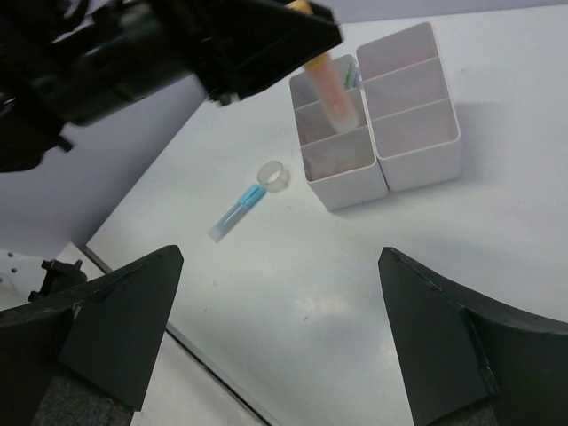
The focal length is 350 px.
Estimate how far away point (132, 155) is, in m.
0.82
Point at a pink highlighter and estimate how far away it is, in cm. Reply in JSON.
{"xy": [326, 80], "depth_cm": 28.3}
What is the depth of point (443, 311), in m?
0.09
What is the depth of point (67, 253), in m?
0.74
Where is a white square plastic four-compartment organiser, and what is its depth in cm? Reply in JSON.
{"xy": [393, 132], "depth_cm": 43.0}
